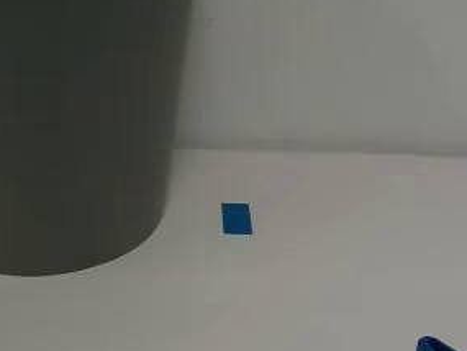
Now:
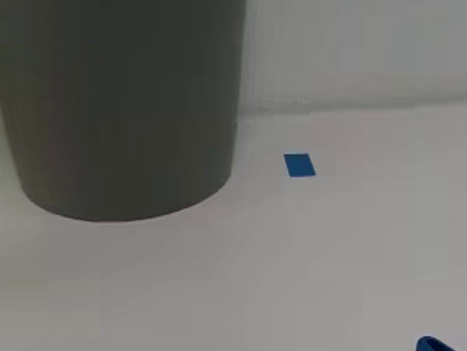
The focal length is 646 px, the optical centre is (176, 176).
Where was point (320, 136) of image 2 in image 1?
[265, 183]
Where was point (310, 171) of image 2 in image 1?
[248, 225]
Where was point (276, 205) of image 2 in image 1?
[201, 270]
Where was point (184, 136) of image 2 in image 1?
[102, 189]
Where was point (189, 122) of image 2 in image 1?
[108, 173]
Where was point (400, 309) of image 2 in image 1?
out of view
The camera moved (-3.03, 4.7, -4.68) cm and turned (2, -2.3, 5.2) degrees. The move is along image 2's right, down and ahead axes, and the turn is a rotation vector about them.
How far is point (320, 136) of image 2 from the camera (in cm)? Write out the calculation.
In image 1: (265, 183)
Lens distortion: small
Corrected for the turn = (265, 183) rotated by (-2, 2.3, -5.2) degrees = (293, 196)
Parallax in y = 196 - 136 = 60 px
Pixels from centre = 196 - 176 = 20 px
Depth = (focal length * move down - pixels from centre * move ahead) / parallax = (646 * 4.7 - 20 * (-4.68)) / 60 = (3036.2 - (-93.6)) / 60 = 3129.8 / 60 = 52.2 cm
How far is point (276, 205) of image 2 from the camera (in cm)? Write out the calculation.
In image 1: (201, 270)
Lens distortion: small
Corrected for the turn = (201, 270) rotated by (-2, 2.3, -5.2) degrees = (237, 290)
Parallax in y = 290 - 205 = 85 px
Pixels from centre = 290 - 176 = 114 px
Depth = (focal length * move down - pixels from centre * move ahead) / parallax = (646 * 4.7 - 114 * (-4.68)) / 85 = (3036.2 - (-533.52)) / 85 = 3569.72 / 85 = 42.0 cm
